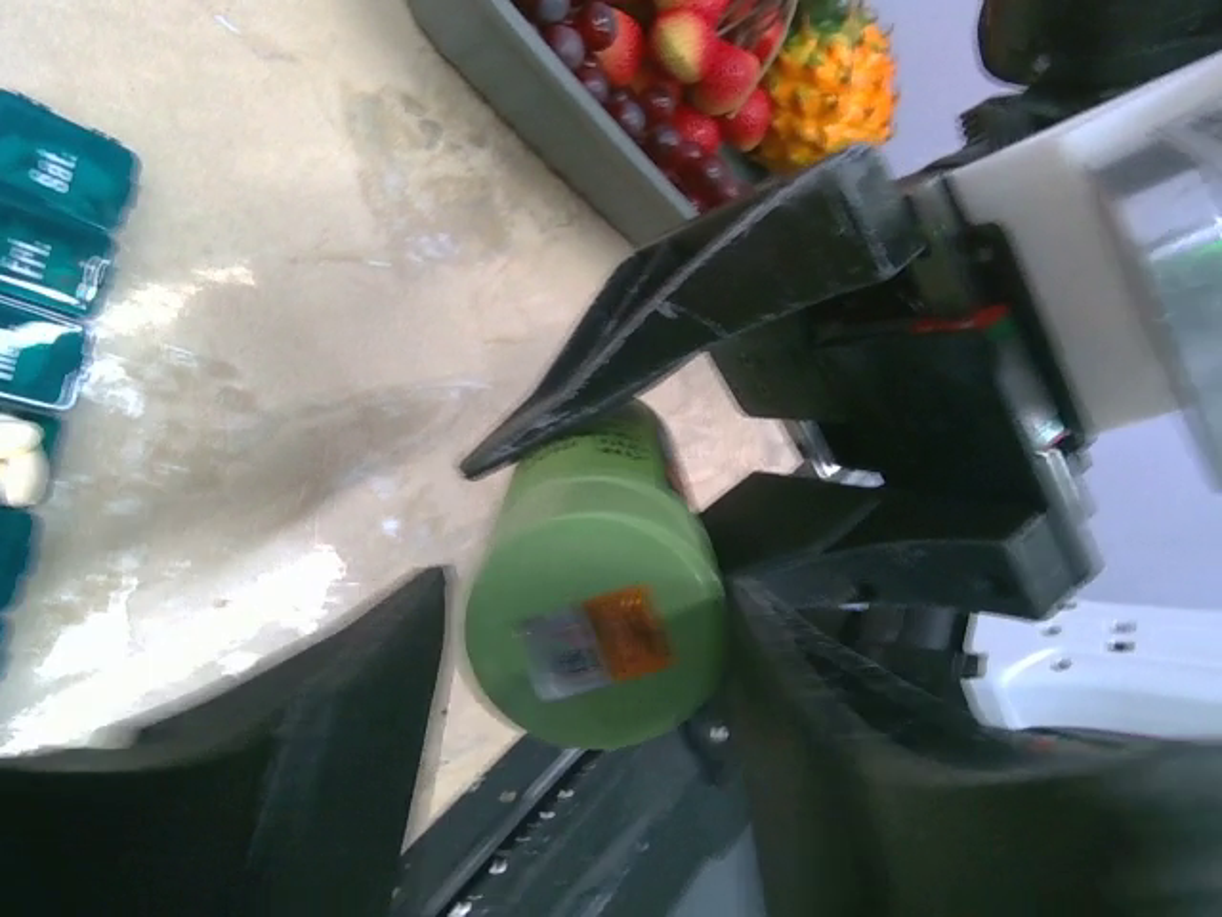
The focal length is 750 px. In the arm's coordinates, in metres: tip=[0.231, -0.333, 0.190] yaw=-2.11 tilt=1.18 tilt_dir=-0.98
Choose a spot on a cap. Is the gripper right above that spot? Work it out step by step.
Cap: at (596, 619)
Going straight down, the gripper lands at: (582, 587)
Offset right in the image ≈ -0.006 m
Offset up in the image ≈ -0.006 m
Image right, in the arm's axes = (cos(yaw), sin(yaw)) = (cos(-2.11), sin(-2.11)) = (-0.513, -0.858)
Image up, in the arm's axes = (-sin(yaw), cos(yaw)) = (0.858, -0.513)
Move = offset right × image right + offset up × image up = -0.006 × (-0.513, -0.858) + (-0.006) × (0.858, -0.513) = (-0.002, 0.008) m
Target = tip + move = (0.231, -0.333) + (-0.002, 0.008) = (0.229, -0.325) m
Length of the move = √((-0.002)² + 0.008²) = 0.008 m
Lined up (within 0.02 m)? 0.008 < 0.02, so yes
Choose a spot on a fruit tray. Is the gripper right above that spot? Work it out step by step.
Fruit tray: at (545, 125)
Going straight down, the gripper lands at: (582, 587)
Offset right in the image ≈ 0.107 m (as if seen from straight overhead; perspective puts the point's pixel left of the landing spot)
Offset up in the image ≈ 0.215 m
Image right, in the arm's axes = (cos(yaw), sin(yaw)) = (cos(-2.11), sin(-2.11)) = (-0.513, -0.858)
Image up, in the arm's axes = (-sin(yaw), cos(yaw)) = (0.858, -0.513)
Move = offset right × image right + offset up × image up = 0.107 × (-0.513, -0.858) + 0.215 × (0.858, -0.513) = (0.130, -0.202) m
Target = tip + move = (0.231, -0.333) + (0.130, -0.202) = (0.361, -0.535) m
Length of the move = √(0.130² + (-0.202)²) = 0.240 m
Lined up (within 0.02 m)? 0.240 ≥ 0.02, so no
